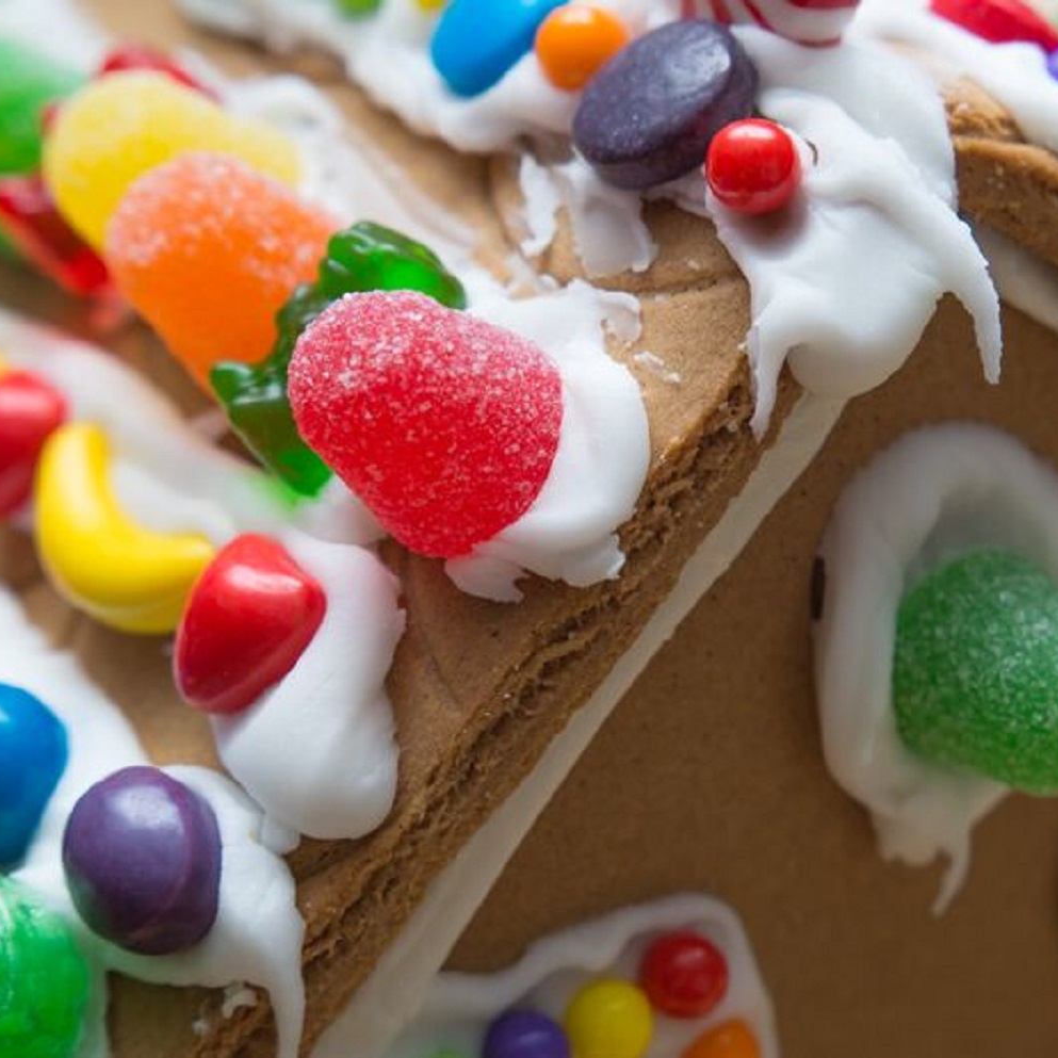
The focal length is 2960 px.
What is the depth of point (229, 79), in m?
0.284
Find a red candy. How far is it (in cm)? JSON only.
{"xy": [428, 416], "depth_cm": 20.8}
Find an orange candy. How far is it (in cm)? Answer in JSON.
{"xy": [213, 256], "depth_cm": 23.5}
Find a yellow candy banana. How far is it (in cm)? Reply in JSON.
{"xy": [108, 540], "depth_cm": 23.9}
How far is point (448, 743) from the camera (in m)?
0.217
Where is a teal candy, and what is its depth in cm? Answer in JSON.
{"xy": [1010, 677], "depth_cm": 23.2}
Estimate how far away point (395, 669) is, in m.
0.222
